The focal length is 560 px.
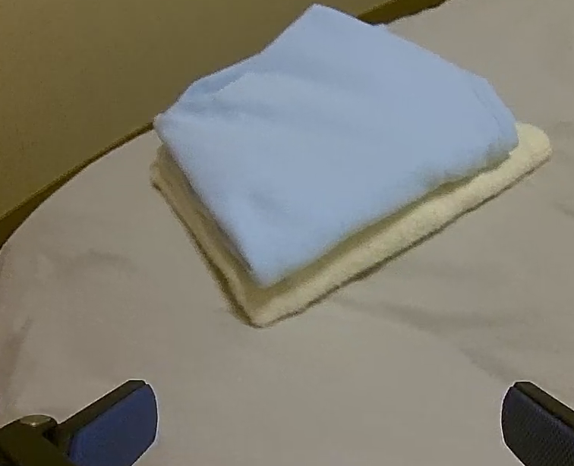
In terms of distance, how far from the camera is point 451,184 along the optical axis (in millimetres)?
478

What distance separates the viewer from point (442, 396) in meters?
0.403

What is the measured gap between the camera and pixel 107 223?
22.43 inches

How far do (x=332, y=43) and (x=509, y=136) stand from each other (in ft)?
0.632

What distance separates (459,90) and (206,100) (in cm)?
23.4

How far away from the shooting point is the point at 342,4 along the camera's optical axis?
1.569 meters

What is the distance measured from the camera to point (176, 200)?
0.551 metres

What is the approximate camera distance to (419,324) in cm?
44.6

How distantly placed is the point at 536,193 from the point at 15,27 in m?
1.215

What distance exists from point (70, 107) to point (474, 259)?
4.074 feet

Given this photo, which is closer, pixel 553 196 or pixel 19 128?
pixel 553 196

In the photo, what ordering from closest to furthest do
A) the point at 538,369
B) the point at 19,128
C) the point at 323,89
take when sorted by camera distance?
the point at 538,369
the point at 323,89
the point at 19,128

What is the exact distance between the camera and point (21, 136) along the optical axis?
1379mm

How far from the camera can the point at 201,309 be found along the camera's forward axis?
0.489 m

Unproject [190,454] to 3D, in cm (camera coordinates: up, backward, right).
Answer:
(-17.3, -41.9, -7.8)

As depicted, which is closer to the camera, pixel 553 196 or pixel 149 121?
pixel 553 196

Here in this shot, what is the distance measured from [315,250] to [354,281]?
0.254 ft

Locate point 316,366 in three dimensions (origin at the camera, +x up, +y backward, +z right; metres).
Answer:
(-0.106, -0.443, 0.023)

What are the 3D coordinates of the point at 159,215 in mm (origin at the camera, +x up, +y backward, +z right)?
(18, -555, -127)

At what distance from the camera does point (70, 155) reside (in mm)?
1497

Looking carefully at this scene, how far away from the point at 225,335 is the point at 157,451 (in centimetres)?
11.3

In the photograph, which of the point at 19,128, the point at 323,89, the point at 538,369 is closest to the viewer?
the point at 538,369

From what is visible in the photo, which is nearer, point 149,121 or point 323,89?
point 323,89
